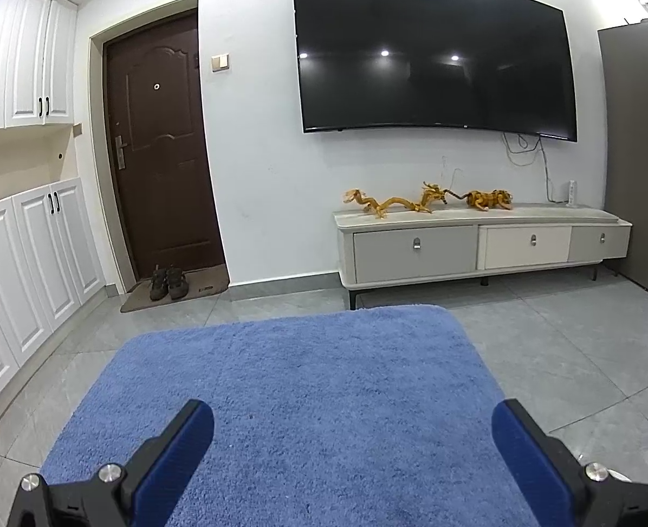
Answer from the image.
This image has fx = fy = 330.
[request] I need to know which is nearer the camera, the blue fluffy-covered desk seen at (304, 399) or the surface at (274, 210).
a) the blue fluffy-covered desk seen at (304, 399) b) the surface at (274, 210)
[reply] a) the blue fluffy-covered desk seen at (304, 399)
[request] Which of the surface at (533, 103) and the surface at (320, 525) is at the greater distance from the camera?
a) the surface at (533, 103) b) the surface at (320, 525)
[reply] a) the surface at (533, 103)
[request] Along the viewing direction, how far away is the surface at (589, 415)?
a) 0.5 m b) 1.0 m c) 0.7 m
[reply] c) 0.7 m
[request] What's the difference between how far the surface at (434, 200) is and how far the surface at (308, 77) is from the camera?
a) 0.2 m b) 0.1 m
[reply] a) 0.2 m
[request] Tell me the distance from the camera to the surface at (425, 241).
a) 2.6 m b) 0.8 m c) 0.4 m d) 1.4 m
[reply] d) 1.4 m
[request] Estimate the real-world distance between the surface at (308, 77) and the surface at (434, 200).
a) 1.5 m b) 0.9 m
[reply] b) 0.9 m
